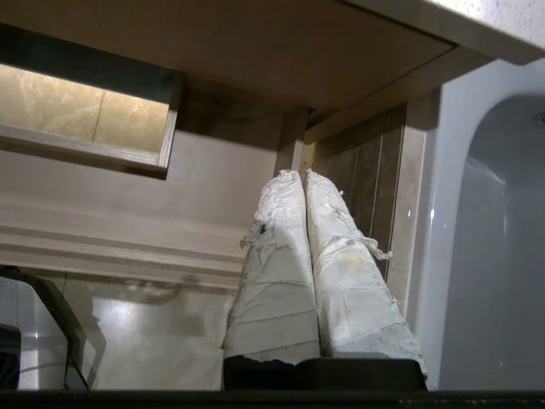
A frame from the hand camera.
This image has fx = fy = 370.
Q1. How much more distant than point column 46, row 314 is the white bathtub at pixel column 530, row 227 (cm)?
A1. 29.2

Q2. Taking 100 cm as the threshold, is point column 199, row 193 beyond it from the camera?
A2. Nope

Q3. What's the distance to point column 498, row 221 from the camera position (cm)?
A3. 106.0

